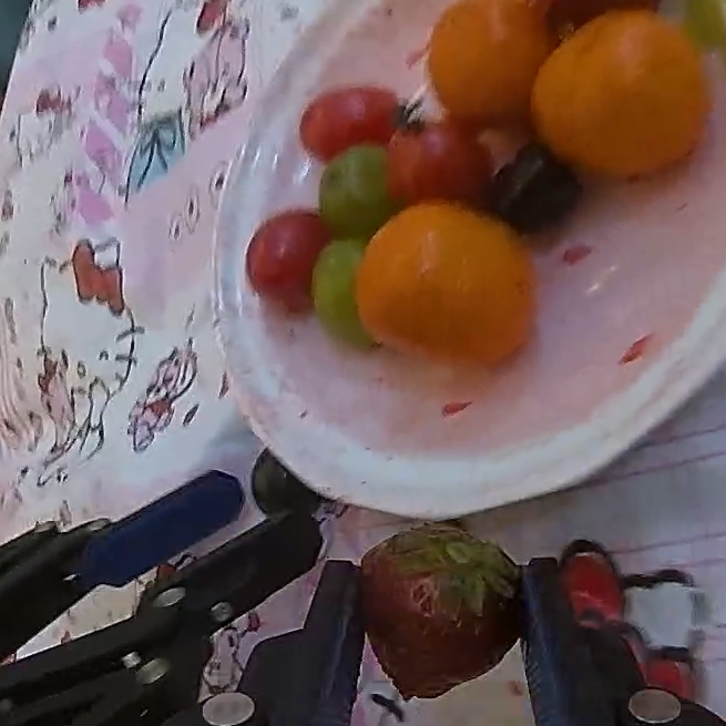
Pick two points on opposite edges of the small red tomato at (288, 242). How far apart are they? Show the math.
Actual span ≈ 3.0 cm
Opposite edges: (272, 300), (298, 211)
Span in the image = √((298 - 272)² + (300 - 211)²) = 93 px
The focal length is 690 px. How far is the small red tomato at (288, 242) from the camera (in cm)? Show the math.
Depth = focal length × actual span / span in the image = 690 × 3.0 / 93 = 22.3 cm
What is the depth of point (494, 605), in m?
0.11
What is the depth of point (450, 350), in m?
0.17
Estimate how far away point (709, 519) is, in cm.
13.9
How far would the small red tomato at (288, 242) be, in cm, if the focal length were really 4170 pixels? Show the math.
Depth = focal length × actual span / span in the image = 4170 × 3.0 / 93 = 134.5 cm
